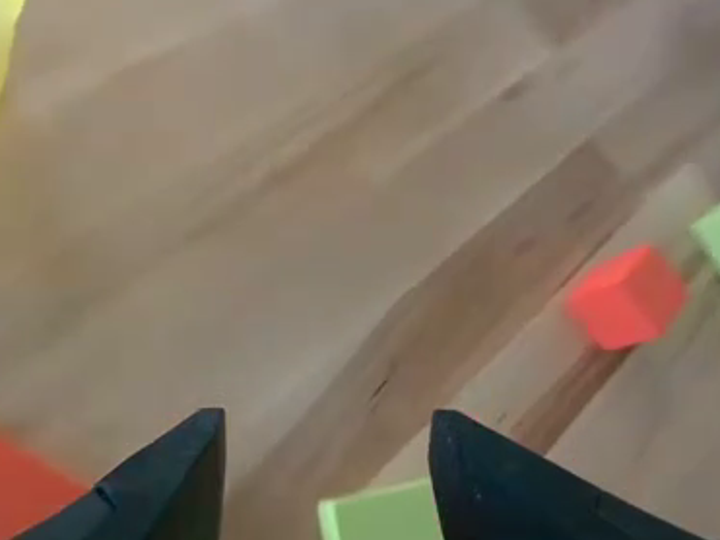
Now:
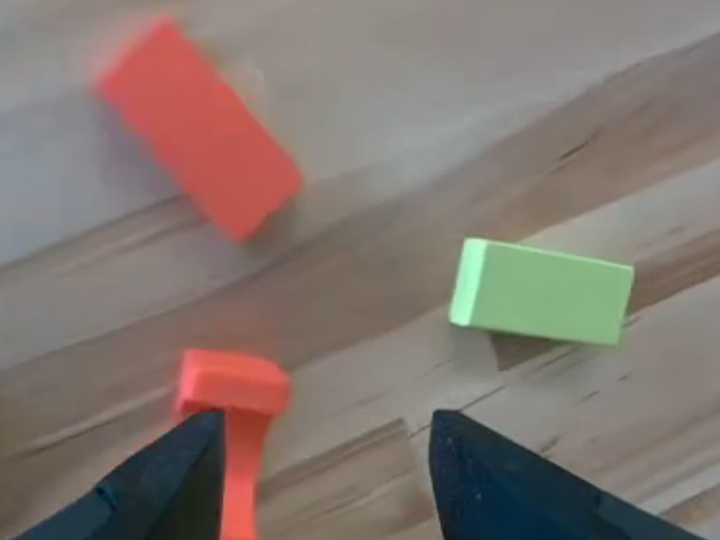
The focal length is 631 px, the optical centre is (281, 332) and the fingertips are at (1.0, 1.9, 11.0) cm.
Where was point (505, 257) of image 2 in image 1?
[353, 511]
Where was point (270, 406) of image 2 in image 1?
out of view
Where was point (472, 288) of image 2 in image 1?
out of view
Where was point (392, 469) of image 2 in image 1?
out of view
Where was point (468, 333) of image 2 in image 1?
out of view
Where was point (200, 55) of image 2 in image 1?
out of view
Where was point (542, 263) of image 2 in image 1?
[385, 503]
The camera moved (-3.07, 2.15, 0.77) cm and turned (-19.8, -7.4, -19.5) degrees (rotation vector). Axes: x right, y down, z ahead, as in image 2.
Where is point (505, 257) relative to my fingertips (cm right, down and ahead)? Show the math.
Same point in image 1: (353, 511)
Lens distortion: small
Without the rotation = (353, 511) rotated by (19.8, 7.4, 19.5) degrees = (405, 320)
Disparity in x = 405 − 505 = -100 px
Pixels from centre = 405 − 281 = 124 px
Depth = (focal length × move right − pixels from centre × move ahead) ÷ disparity = (631 × (-3.07) − 124 × 0.77) ÷ (-100) = (-1937.17 − 95.48) ÷ (-100) = -2032.65 ÷ (-100) = 20.3 cm
Right of the camera = (x − centre x) × depth ÷ focal length = (505 − 281) × 20.3 ÷ 631 = 7.2 cm
Down from the camera = (y − centre y) × depth ÷ focal length = (257 − 332) × 20.3 ÷ 631 = -2.4 cm
From the fingertips = (right, down, depth) − fingertips = (7.2, -2.4, 20.3) − (1.0, 1.9, 11.0) = (6.2, -4.3, 9.3) cm
Would closing now pinch that exact spot? no
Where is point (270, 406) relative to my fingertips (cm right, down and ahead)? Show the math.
Same point in image 1: out of view, so can't triangulate
Depth by eye ≈ 19.8 cm
Right of the camera = (x − centre x) × depth ÷ focal length = (270 − 281) × 19.8 ÷ 631 = -0.3 cm
Down from the camera = (y − centre y) × depth ÷ focal length = (406 − 332) × 19.8 ÷ 631 = 2.3 cm
From the fingertips = (right, down, depth) − fingertips = (-0.3, 2.3, 19.8) − (1.0, 1.9, 11.0) = (-1.3, 0.4, 8.8) cm
Would closing now pinch that exact spot? no
